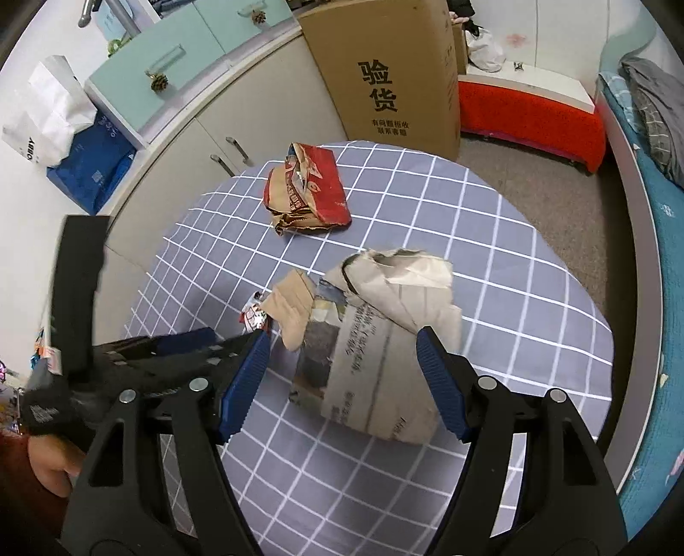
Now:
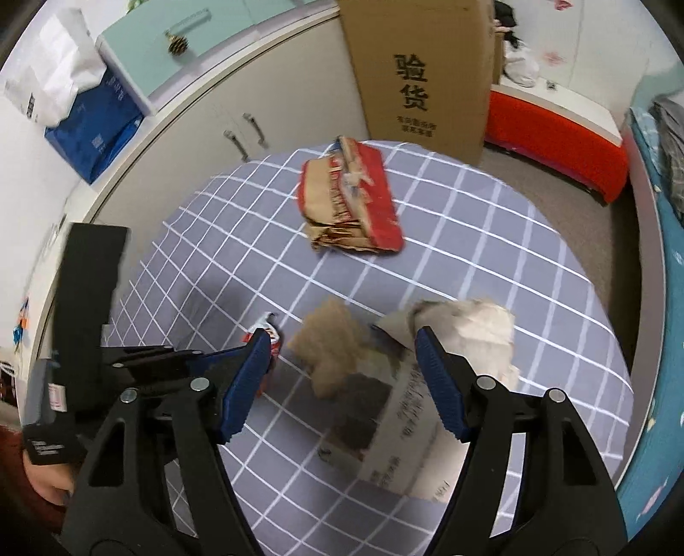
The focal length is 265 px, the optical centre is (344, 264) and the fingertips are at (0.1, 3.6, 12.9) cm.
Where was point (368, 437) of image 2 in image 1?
[325, 375]
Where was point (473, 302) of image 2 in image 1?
[407, 253]
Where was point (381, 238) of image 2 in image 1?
[327, 216]
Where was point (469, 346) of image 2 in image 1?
[406, 292]
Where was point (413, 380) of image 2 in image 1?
[357, 321]
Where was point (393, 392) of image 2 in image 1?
[341, 332]
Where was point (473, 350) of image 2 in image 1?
[411, 295]
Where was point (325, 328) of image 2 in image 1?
[290, 292]
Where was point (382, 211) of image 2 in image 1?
[332, 197]
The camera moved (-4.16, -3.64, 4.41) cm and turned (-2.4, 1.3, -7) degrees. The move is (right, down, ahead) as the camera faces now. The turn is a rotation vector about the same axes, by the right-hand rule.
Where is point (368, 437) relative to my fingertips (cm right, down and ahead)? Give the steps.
Match in image 1: (325, 375)
Lens distortion: too large to triangulate
Depth: about 13.6 cm
Right of the camera: about 1.4 cm
Down from the camera: about 10.6 cm
From the fingertips = (right, down, depth) - fingertips = (1.4, 10.6, 13.6) - (0.1, 3.6, 12.9) = (1.3, 7.0, 0.7) cm
Between the fingers? no
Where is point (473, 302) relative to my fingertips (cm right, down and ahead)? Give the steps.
Match in image 1: (407, 253)
Lens distortion: too large to triangulate
Depth: about 16.7 cm
Right of the camera: about 9.0 cm
Down from the camera: about 2.6 cm
From the fingertips = (right, down, depth) - fingertips = (9.0, 2.6, 16.7) - (0.1, 3.6, 12.9) = (8.9, -1.0, 3.8) cm
Between the fingers? no
